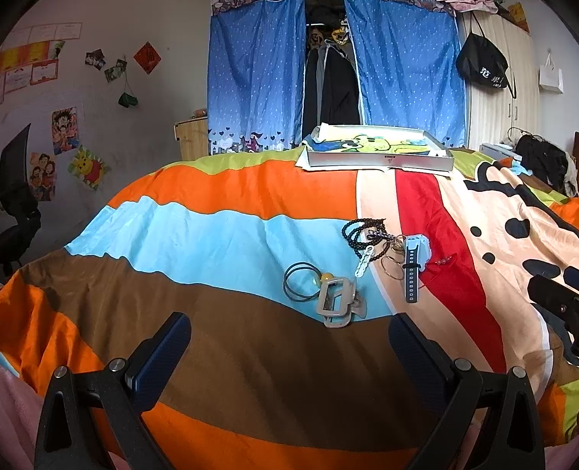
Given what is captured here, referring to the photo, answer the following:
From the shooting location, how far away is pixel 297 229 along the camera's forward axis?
41.5 cm

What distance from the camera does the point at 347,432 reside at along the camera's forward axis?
0.461 feet

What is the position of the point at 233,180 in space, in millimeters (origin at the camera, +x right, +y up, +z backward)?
(-141, 140, -579)

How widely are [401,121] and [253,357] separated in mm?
1432

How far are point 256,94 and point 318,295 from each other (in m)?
1.363

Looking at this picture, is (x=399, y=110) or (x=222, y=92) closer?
(x=399, y=110)

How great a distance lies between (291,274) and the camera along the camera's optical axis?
33.6 centimetres

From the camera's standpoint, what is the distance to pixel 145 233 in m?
0.410

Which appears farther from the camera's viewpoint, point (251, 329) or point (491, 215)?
point (491, 215)

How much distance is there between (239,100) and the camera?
1.310 m

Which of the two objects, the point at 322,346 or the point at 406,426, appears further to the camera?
the point at 322,346

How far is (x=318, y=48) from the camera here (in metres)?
1.080

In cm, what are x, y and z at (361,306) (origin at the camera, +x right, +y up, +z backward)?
(8.8, -8.7, -27.1)

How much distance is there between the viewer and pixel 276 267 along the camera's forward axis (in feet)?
1.121

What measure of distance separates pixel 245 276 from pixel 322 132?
1.762 ft

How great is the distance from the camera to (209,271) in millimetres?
318

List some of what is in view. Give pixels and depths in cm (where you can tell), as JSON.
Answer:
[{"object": "flat grey box", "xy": [378, 160], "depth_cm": 47.6}, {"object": "white hair clip", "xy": [364, 261], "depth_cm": 34.5}, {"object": "red string bracelet", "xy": [441, 261]}, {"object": "office chair", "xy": [14, 206]}, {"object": "black hair tie", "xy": [298, 286]}, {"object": "light blue watch", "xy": [412, 263], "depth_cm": 29.9}]

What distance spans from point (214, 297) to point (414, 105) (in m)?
1.429
